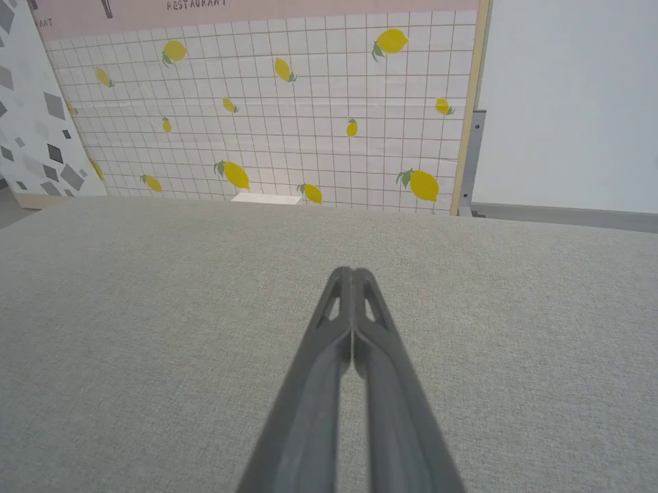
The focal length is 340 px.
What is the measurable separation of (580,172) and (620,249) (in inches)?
30.39

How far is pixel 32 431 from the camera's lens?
24.1 cm

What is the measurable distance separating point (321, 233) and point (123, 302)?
225mm

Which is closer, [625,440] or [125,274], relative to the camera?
[625,440]

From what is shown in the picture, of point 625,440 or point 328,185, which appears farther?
point 328,185

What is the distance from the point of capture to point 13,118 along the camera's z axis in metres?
1.215

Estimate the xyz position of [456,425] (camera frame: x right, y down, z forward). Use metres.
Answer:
(0.083, 0.115, 0.214)

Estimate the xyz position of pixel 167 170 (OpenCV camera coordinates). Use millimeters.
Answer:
(-541, -255, 1155)

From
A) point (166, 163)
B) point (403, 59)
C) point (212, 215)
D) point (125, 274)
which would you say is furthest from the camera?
point (166, 163)

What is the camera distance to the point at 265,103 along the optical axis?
0.938 m

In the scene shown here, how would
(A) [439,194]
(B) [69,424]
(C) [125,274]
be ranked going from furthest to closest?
(A) [439,194]
(C) [125,274]
(B) [69,424]

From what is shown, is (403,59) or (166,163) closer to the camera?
(403,59)

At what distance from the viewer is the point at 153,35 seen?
918 mm

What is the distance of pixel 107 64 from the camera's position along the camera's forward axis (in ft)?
3.284

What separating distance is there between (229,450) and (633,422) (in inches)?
10.26

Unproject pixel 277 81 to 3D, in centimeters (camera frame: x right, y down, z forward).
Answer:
(-13.3, -43.8, 89.7)

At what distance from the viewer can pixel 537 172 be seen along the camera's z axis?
39.91 inches

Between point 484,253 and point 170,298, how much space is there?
1.096ft

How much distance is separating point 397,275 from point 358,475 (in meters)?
0.188

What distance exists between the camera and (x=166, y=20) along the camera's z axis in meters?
0.887

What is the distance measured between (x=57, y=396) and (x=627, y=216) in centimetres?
137.2

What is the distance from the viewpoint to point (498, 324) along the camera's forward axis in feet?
0.920

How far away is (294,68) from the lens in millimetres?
867
